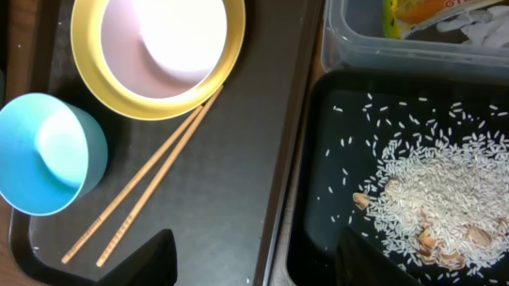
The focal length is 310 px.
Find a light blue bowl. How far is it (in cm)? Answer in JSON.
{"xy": [47, 143], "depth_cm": 34.6}
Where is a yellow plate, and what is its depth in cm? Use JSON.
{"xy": [138, 107], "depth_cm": 31.1}
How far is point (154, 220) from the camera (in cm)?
32.6
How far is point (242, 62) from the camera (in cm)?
30.1
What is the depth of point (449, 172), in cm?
26.4
